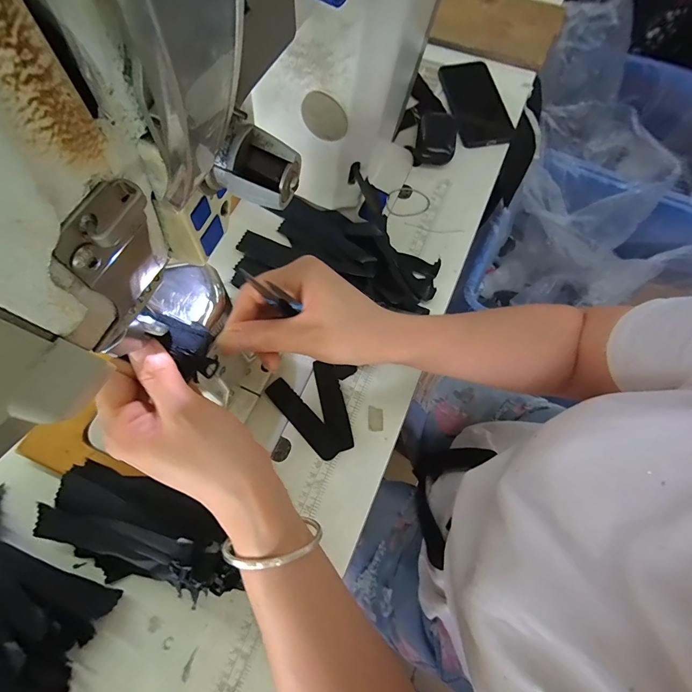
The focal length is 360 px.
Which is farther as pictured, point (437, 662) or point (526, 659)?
point (437, 662)

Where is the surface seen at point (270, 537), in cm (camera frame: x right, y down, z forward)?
(-4.3, 11.0, 20.9)

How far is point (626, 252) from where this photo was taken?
0.806 meters

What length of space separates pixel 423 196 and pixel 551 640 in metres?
0.471

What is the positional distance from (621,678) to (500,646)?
6.9 cm

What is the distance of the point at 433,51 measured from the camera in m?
0.603

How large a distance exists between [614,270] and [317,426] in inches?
22.09

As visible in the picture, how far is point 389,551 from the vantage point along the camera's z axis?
1.606 ft

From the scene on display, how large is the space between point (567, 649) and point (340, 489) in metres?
0.223

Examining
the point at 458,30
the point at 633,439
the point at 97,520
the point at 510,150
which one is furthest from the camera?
the point at 458,30

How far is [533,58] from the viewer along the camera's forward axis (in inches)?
23.33

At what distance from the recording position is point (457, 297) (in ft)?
2.078

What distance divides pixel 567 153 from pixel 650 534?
812 mm

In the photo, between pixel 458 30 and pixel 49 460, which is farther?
pixel 458 30

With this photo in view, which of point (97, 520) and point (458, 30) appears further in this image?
point (458, 30)

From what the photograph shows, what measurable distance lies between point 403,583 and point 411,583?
1.1 cm

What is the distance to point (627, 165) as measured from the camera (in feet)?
3.155

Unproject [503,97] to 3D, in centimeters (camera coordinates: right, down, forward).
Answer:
(24.3, -38.3, 55.9)

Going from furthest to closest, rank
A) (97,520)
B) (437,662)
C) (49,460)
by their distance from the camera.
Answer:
(437,662)
(49,460)
(97,520)

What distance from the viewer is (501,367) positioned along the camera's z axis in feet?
1.079

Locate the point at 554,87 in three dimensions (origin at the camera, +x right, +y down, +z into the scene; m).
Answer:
(0.426, -0.527, 0.742)

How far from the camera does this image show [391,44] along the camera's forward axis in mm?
282

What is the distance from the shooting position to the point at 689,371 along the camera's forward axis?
0.232 meters
